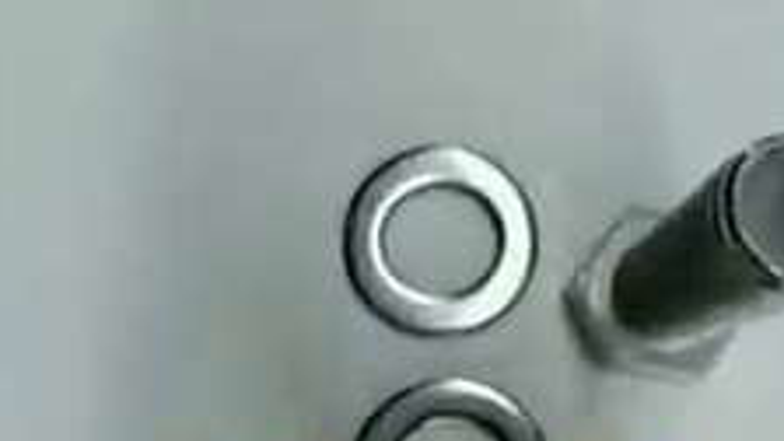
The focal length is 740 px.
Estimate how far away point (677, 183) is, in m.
0.142
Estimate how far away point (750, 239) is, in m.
0.071
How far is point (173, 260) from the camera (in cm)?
14.0
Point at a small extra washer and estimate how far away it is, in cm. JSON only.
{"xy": [428, 169], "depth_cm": 14.4}
